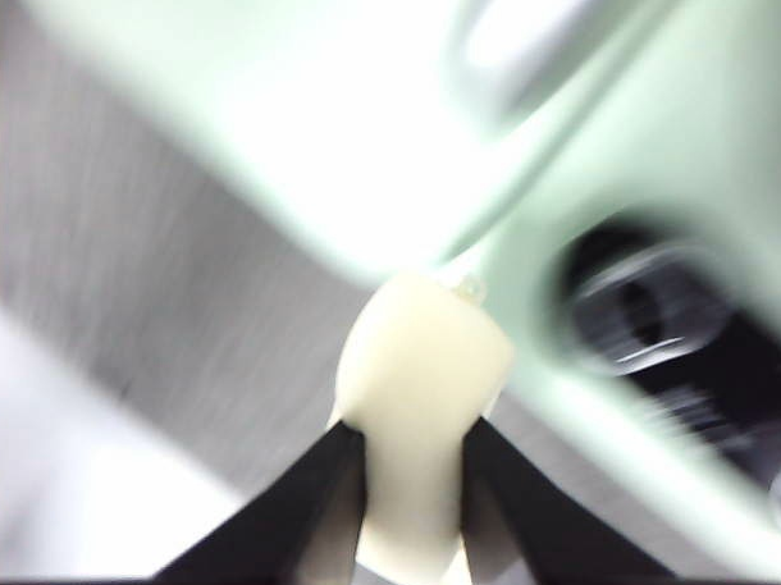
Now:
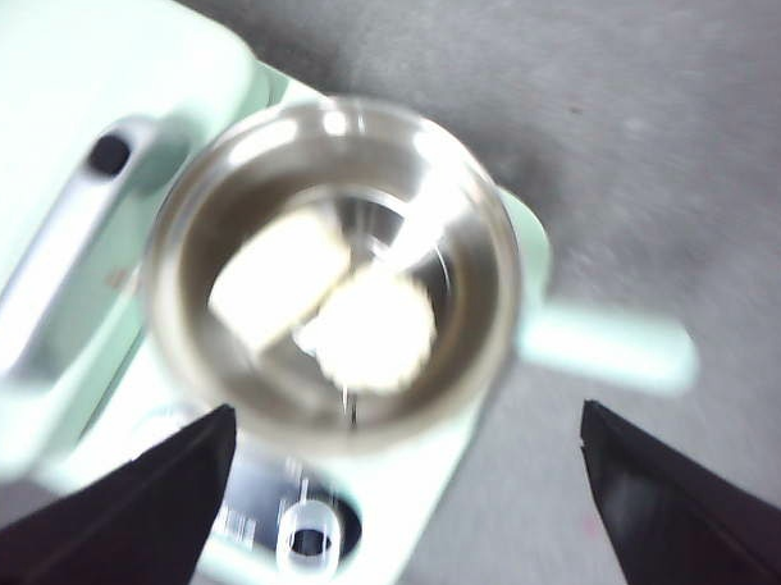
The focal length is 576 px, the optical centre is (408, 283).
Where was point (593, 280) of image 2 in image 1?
out of view
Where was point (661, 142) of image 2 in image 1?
out of view
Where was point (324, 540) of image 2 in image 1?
out of view
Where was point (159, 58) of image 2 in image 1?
out of view
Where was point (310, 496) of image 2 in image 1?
out of view
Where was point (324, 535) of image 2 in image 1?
out of view
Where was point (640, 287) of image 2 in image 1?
out of view
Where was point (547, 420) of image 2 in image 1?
out of view
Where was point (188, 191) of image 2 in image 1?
out of view
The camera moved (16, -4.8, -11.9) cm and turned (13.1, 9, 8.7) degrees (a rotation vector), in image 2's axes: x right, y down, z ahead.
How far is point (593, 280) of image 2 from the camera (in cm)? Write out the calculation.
In image 1: out of view, so can't triangulate
Depth by eye ~ 37.5 cm
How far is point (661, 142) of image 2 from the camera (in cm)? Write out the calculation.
In image 1: out of view, so can't triangulate
Depth by eye ~ 38.1 cm
